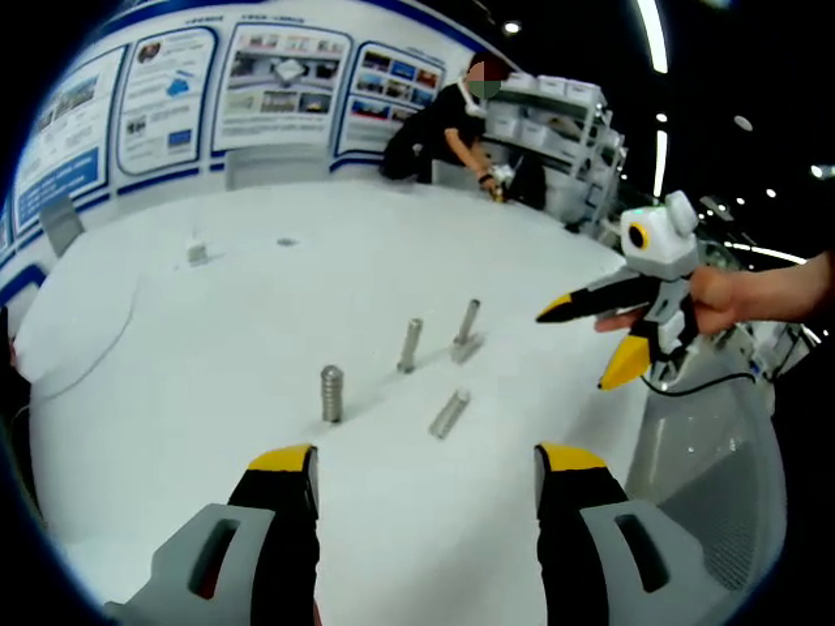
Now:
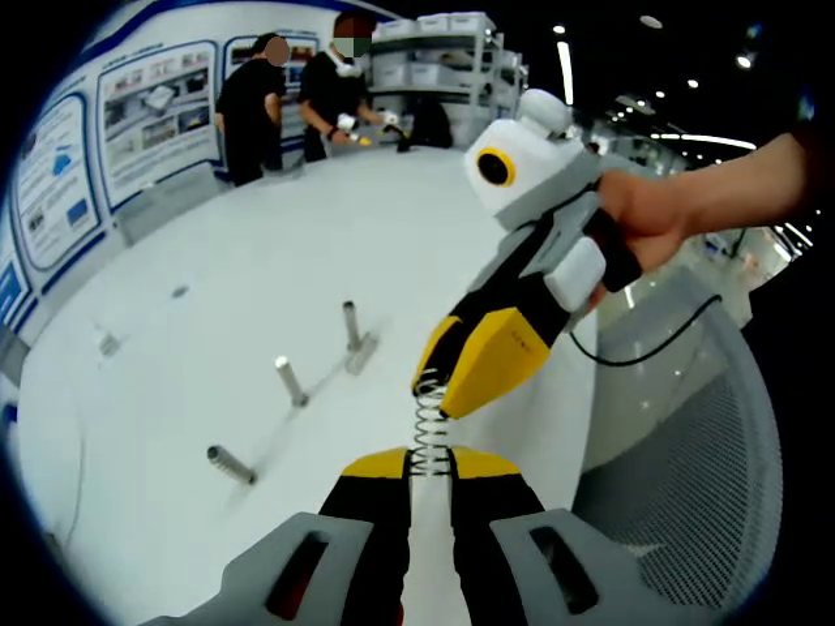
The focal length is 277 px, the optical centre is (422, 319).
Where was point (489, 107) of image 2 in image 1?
[585, 182]
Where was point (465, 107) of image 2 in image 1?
[564, 176]
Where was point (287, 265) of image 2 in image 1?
[401, 259]
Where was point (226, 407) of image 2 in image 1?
[325, 349]
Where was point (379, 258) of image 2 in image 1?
[483, 283]
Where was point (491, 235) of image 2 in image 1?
hidden
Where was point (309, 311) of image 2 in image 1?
[421, 302]
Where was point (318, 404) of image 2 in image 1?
[423, 376]
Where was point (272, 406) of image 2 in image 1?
[375, 363]
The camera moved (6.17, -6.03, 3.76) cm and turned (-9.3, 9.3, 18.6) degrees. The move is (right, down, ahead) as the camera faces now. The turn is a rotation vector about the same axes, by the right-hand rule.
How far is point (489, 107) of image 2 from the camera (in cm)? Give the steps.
In image 1: (585, 182)
Lens distortion: too large to triangulate
Estimated depth: about 206.3 cm
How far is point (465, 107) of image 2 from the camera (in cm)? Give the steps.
In image 1: (564, 176)
Lens distortion: too large to triangulate
Estimated depth: about 177.1 cm
